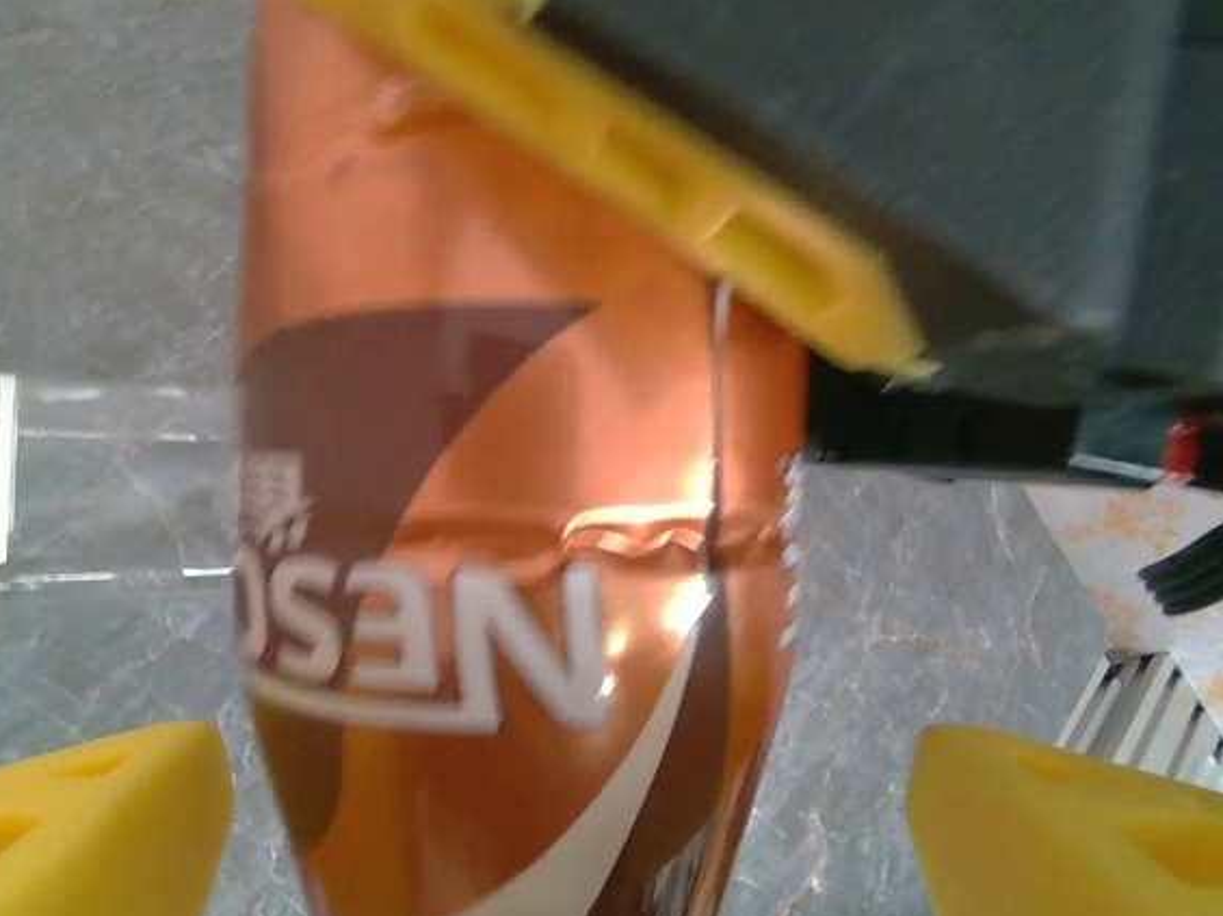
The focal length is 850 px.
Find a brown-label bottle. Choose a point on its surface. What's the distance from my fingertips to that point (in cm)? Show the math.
Where the fingertips would meet: pixel (567, 761), depth ≈ 9.4 cm
Brown-label bottle: pixel (516, 607), depth ≈ 6.4 cm
Forward = object depth - fingertip depth = 6.4 - 9.4 = -3.0 cm
Right of the fingertips ≈ -0.4 cm
Down from the fingertips ≈ -2.3 cm
Straight-line distance = sqrt(forward^2 + right^2 + down^2) = sqrt((-3.0)^2 + (-0.4)^2 + (-2.3)^2) = 3.8 cm
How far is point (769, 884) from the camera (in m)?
0.37
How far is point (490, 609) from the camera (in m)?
0.06
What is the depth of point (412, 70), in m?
0.06
